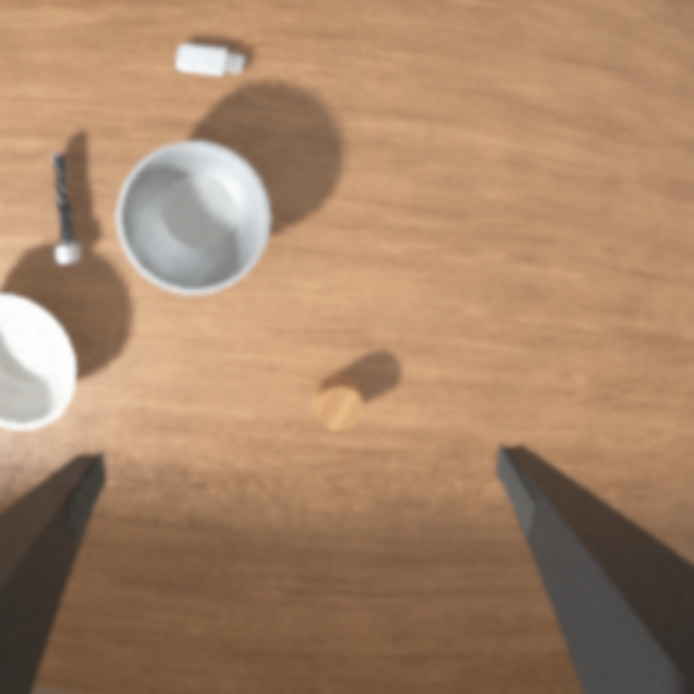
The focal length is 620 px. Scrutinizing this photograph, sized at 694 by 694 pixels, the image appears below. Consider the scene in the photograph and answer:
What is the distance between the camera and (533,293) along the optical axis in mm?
466

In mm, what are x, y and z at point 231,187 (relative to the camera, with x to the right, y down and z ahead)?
(-78, -109, 410)

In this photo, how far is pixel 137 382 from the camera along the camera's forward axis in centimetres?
45.9

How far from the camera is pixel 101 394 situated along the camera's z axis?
18.07 inches

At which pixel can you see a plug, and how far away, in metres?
(208, 60), 0.377 metres

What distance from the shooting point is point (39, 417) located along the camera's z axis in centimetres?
42.8

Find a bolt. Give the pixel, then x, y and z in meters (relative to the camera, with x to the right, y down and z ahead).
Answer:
(63,214), at (-0.197, -0.094, 0.396)

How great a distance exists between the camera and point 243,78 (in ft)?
1.284

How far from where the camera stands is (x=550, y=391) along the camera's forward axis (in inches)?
19.58

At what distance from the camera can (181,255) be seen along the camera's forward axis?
1.377 ft

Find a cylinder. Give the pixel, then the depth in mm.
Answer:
(338, 403), 455 mm

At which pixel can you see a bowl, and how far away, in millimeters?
(193, 217), 417 millimeters

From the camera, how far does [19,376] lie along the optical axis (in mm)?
442
